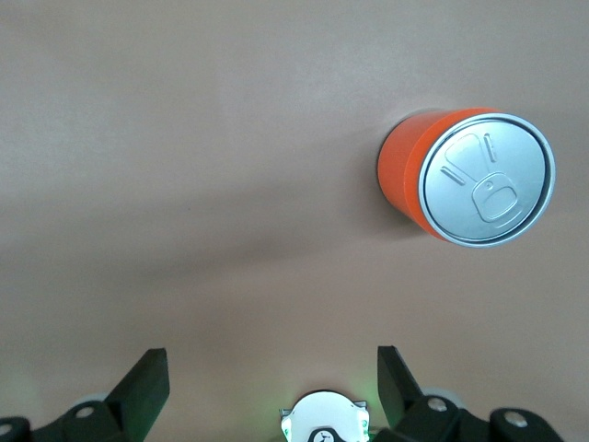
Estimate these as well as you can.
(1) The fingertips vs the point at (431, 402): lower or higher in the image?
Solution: The fingertips are higher in the image.
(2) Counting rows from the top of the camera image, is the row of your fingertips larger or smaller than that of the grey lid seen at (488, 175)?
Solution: The row number is larger for the fingertips.
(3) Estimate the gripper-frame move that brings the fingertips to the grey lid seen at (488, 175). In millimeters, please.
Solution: To touch the grey lid seen at (488, 175), the robot must shift its gripper 243 mm to the right, 85 mm up and 270 mm forward.
